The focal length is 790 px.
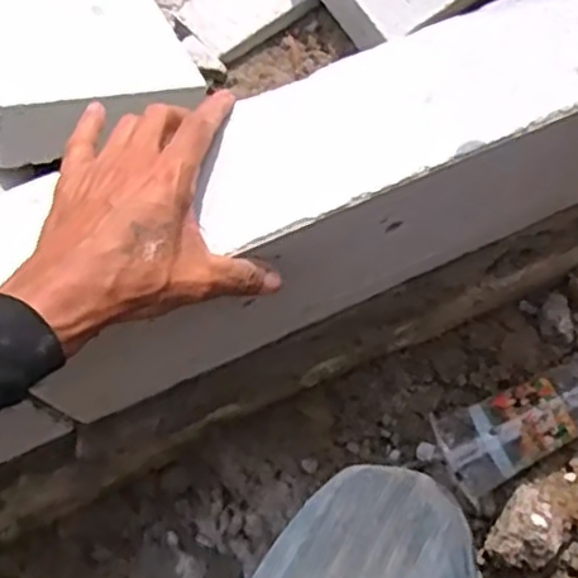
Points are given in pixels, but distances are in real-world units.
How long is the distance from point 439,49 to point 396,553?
33.5 centimetres

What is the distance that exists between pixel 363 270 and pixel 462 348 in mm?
244

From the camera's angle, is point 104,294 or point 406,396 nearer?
point 104,294

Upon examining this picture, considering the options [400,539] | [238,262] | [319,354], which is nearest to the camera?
[238,262]

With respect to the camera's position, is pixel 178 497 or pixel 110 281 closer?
pixel 110 281

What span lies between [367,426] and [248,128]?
0.370m

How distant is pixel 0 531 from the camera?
738 millimetres

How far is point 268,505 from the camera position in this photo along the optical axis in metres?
0.725

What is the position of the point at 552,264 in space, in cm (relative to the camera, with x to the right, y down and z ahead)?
(24.3, -2.2, 70.9)

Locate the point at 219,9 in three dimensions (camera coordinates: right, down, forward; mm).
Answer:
(-72, -287, 797)

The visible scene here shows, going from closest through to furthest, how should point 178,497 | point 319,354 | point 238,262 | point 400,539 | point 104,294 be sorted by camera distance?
point 104,294, point 238,262, point 400,539, point 319,354, point 178,497

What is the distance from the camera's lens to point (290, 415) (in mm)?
741

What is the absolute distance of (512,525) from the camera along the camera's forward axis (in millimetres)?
698

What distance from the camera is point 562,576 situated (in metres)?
0.724

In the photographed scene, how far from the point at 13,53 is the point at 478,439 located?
52.1cm

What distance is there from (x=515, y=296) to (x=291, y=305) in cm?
27.2

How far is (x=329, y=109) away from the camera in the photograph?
49.1cm

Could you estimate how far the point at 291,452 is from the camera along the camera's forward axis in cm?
74.0

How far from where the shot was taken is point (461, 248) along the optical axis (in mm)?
621

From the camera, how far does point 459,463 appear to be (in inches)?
28.07

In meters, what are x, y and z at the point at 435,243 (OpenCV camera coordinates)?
(0.112, -0.035, 0.594)

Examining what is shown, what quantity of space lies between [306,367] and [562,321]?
10.13 inches

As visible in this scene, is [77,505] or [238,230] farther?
[77,505]
